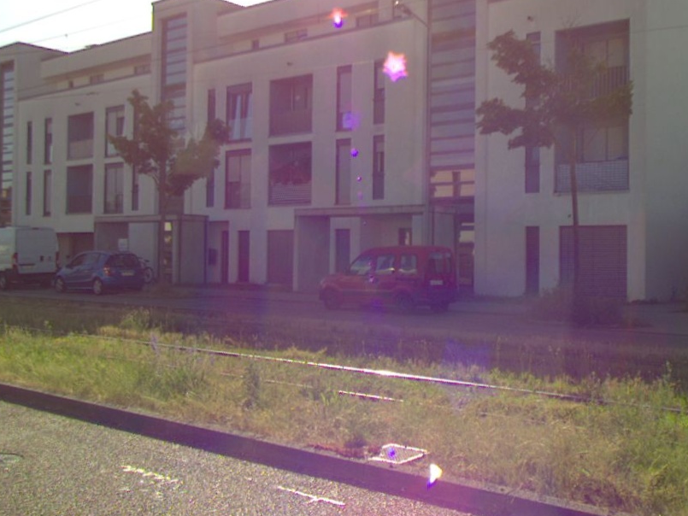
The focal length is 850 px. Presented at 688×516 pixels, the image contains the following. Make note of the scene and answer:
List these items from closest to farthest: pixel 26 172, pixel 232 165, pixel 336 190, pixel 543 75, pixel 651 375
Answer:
pixel 651 375 → pixel 543 75 → pixel 336 190 → pixel 232 165 → pixel 26 172

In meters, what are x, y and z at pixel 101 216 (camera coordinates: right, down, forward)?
(-12.37, -2.05, 43.67)

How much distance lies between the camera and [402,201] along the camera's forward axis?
31137mm

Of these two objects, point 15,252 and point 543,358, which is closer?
point 543,358

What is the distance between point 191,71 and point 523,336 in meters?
26.9

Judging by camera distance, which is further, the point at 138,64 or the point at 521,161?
the point at 138,64

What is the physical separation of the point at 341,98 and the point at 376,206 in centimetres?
460

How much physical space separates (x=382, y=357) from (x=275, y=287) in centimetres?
2396

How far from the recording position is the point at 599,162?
28.1 meters

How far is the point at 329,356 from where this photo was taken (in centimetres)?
1263

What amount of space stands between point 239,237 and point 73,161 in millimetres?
13784

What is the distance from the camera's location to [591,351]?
1326 cm

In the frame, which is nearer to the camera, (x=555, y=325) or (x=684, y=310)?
(x=555, y=325)

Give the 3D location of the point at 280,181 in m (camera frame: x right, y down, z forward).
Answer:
(-2.67, -3.18, 36.29)

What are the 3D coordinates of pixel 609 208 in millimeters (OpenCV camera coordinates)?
(8174, -1462, 26014)

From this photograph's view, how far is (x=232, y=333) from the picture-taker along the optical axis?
16067 mm

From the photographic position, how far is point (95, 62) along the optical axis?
153 feet

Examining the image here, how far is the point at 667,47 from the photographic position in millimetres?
26608

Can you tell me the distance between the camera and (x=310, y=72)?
112 ft

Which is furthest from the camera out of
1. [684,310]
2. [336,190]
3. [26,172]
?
[26,172]

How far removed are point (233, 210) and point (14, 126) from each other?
19.1m

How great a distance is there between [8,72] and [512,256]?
36.1 metres

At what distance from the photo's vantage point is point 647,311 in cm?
2255
